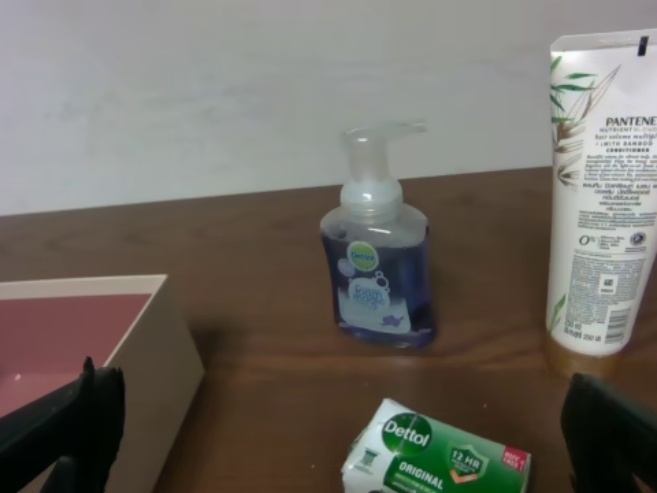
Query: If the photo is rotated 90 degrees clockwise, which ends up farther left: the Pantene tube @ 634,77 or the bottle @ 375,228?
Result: the bottle
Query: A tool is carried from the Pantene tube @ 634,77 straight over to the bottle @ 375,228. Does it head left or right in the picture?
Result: left
